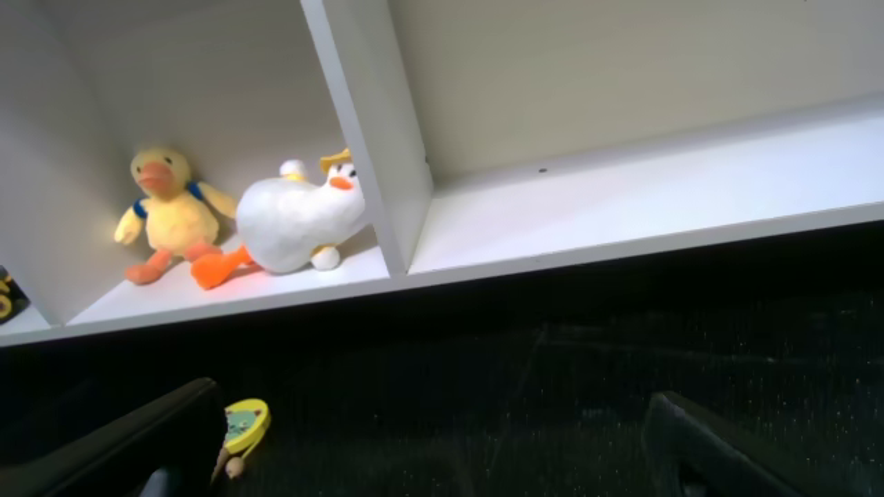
To centre the white goose plush at 299,218 in the next shot, should the wrist yaw left or right?
Answer: Left
Turning the picture 90 degrees clockwise into portrait, which half would hold the white goose plush at 299,218, the bottom or top?
Answer: Top
